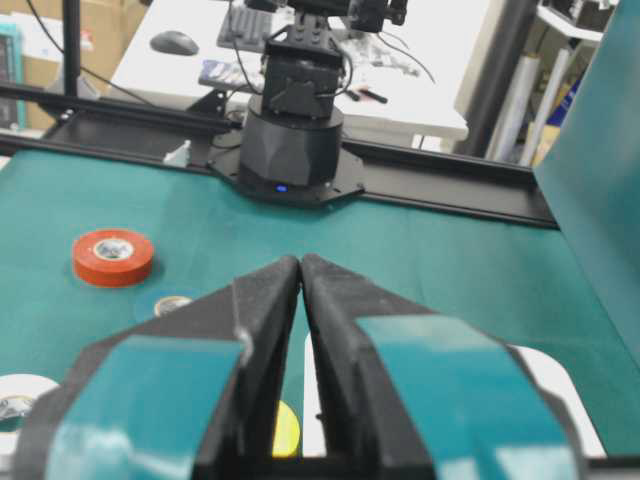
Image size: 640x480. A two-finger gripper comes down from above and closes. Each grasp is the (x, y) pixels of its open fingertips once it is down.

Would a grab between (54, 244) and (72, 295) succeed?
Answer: No

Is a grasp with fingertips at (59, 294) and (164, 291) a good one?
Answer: No

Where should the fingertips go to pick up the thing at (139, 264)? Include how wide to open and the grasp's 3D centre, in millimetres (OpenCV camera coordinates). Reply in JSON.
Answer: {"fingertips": [[63, 262], [162, 264]], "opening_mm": 90, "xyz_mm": [-193, 14, 622]}

